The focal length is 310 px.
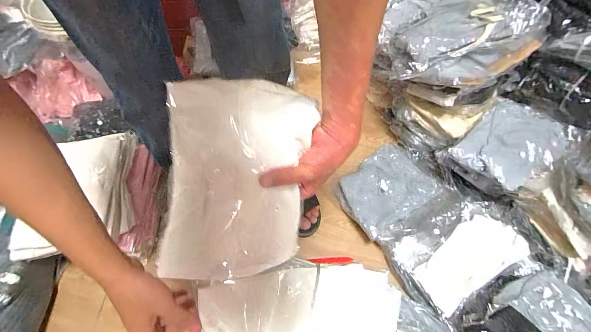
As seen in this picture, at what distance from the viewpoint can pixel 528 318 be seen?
58.6 centimetres

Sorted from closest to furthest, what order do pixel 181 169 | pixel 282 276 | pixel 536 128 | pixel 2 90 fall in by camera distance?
1. pixel 2 90
2. pixel 181 169
3. pixel 282 276
4. pixel 536 128

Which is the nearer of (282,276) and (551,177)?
(282,276)

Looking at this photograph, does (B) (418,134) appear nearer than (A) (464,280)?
No

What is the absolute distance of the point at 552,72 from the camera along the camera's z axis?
76.6cm

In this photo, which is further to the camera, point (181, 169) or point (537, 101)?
point (537, 101)

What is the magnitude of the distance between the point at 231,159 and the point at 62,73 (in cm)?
97.3

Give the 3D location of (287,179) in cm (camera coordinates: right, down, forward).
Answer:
(-1.1, 1.8, 39.7)

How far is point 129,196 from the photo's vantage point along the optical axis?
0.710 meters

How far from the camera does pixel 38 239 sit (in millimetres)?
643

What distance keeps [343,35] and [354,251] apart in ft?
1.965

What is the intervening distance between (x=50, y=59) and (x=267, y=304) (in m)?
1.060

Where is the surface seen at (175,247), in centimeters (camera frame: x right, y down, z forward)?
(-15.3, 10.4, 38.5)

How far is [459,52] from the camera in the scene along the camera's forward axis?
2.245ft

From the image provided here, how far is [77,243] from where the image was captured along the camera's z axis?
1.061ft

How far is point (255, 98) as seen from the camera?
1.320 ft

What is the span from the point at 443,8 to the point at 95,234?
0.848 m

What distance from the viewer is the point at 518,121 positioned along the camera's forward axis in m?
0.764

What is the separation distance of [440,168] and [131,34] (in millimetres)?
770

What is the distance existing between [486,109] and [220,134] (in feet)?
2.259

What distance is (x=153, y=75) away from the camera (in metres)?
0.480

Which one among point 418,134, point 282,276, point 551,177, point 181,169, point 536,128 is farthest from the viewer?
point 418,134

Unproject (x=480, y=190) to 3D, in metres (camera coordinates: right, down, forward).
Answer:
(0.468, 0.063, 0.807)
